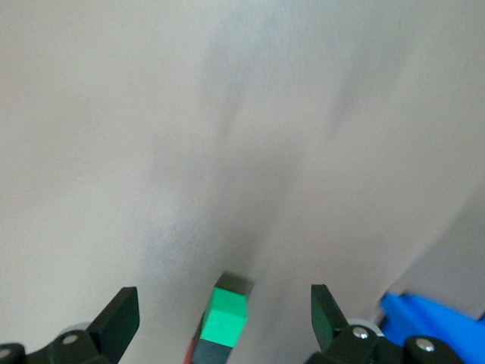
Q: teleop here, will the green cube fit between the pads at 1 inch open?
A: no
